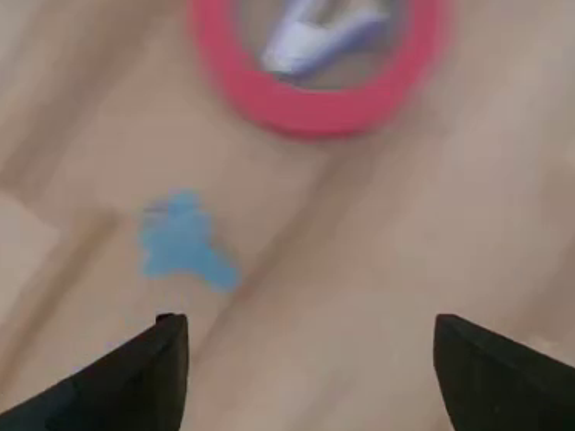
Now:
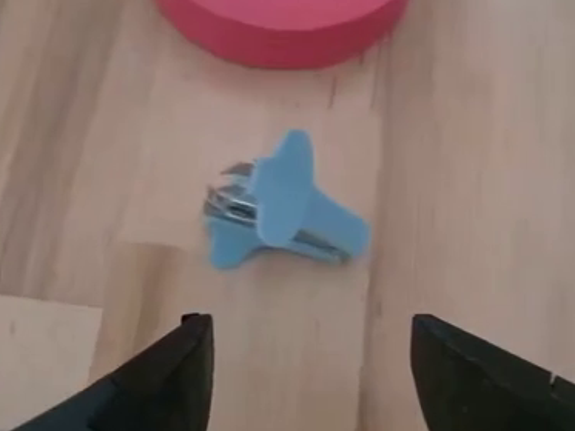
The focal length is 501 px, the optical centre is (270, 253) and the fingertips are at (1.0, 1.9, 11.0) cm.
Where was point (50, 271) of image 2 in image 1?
[37, 192]
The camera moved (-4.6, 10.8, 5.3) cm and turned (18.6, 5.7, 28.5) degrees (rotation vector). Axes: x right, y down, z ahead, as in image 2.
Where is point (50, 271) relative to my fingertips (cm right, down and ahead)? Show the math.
Same point in image 1: (37, 192)
Lens distortion: small
Corrected for the turn = (37, 192) rotated by (-18.6, -5.7, -28.5) degrees = (2, 498)
Shift in y = 498 - 271 = 227 px
Pixels from centre = 498 - 253 = 245 px
Depth = (focal length * move down - pixels from centre * move ahead) / shift = (501 * 10.8 - 245 * 5.3) / 227 = (5410.8 - 1298.5) / 227 = 4112.3 / 227 = 18.1 cm
Right of the camera = (x - centre x) * depth / focal length = (50 - 270) * 18.1 / 501 = -7.9 cm
Down from the camera = (y - centre y) * depth / focal length = (271 - 253) * 18.1 / 501 = 0.7 cm
Offset = (right, down, depth) - fingertips = (-7.9, 0.7, 18.1) - (1.0, 1.9, 11.0) = (-8.9, -1.2, 7.1) cm
Between the fingers? no
